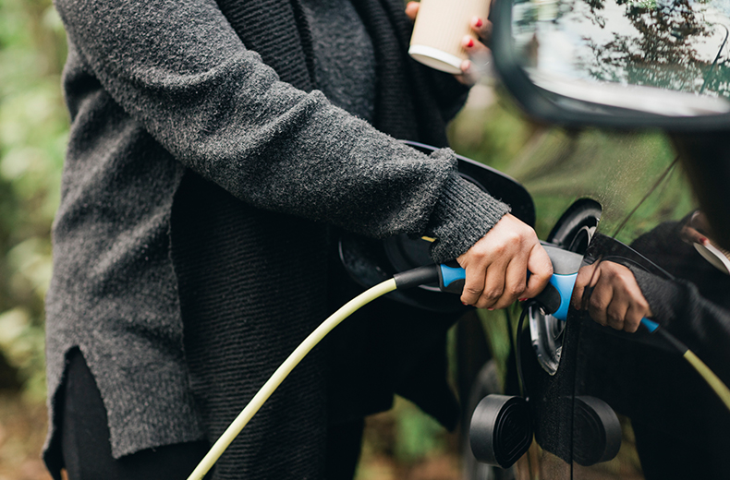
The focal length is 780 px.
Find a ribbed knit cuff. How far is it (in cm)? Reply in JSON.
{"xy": [461, 218], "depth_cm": 79.3}
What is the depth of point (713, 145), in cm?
64.2
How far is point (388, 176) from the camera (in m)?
0.782
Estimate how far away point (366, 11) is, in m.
1.084
